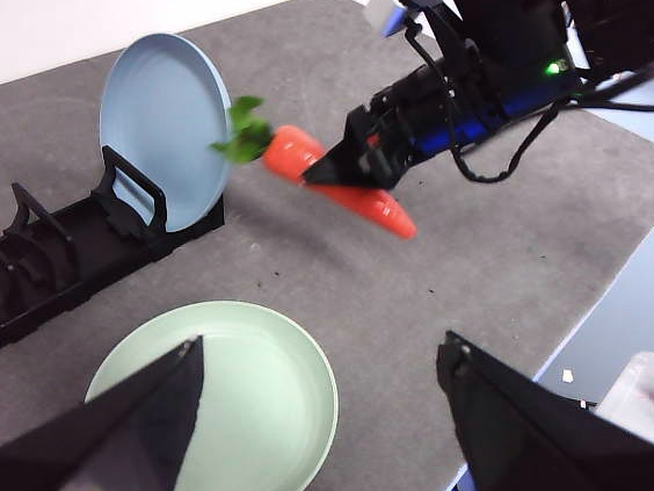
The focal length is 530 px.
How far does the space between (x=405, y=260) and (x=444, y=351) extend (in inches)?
18.36

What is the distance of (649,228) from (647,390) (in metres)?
0.244

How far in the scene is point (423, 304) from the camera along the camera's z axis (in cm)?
55.1

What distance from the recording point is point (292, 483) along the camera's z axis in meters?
0.396

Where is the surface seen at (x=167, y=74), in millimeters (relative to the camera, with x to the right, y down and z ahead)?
(-164, -176, 542)

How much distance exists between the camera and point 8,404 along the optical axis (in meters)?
0.430

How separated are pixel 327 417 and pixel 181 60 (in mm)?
367

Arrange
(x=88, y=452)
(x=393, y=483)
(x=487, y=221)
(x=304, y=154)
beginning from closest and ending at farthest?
(x=88, y=452), (x=393, y=483), (x=304, y=154), (x=487, y=221)

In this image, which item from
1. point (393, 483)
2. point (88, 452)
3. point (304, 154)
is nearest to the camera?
point (88, 452)

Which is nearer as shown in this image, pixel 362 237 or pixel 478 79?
pixel 478 79

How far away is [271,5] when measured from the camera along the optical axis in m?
1.053

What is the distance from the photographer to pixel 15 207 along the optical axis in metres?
0.585

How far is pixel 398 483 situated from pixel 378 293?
0.633ft

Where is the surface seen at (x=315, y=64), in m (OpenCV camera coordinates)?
(-0.019, -0.308, 0.897)

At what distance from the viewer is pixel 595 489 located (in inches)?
2.85

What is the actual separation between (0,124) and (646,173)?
2.920ft

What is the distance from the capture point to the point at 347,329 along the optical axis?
0.519 metres

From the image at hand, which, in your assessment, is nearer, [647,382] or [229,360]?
[229,360]

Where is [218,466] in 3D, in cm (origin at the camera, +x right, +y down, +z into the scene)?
(-8.4, 17.1, 41.1)

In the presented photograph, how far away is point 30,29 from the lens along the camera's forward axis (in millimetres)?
756

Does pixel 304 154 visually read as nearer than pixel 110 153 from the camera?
Yes

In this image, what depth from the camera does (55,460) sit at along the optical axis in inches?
2.90

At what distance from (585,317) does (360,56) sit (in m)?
0.597
